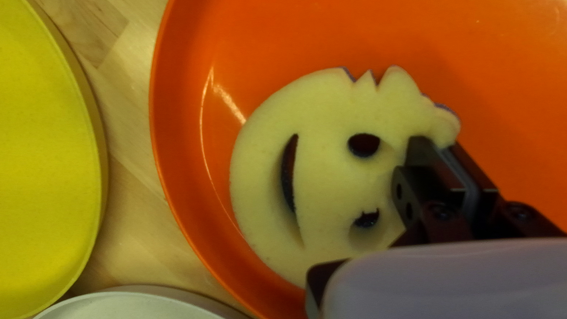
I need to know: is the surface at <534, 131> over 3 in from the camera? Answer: yep
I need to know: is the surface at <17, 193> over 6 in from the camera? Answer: yep
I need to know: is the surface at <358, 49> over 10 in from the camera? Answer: nope
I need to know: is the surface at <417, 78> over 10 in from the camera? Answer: nope
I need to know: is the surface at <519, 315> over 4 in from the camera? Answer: nope
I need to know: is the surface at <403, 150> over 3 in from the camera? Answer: yep
